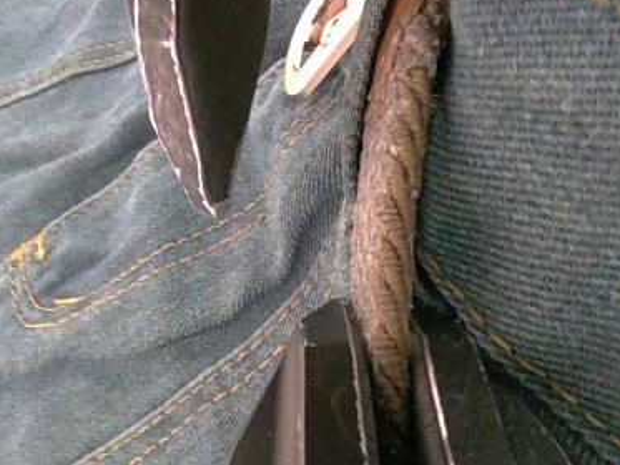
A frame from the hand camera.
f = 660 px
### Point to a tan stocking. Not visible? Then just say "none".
none

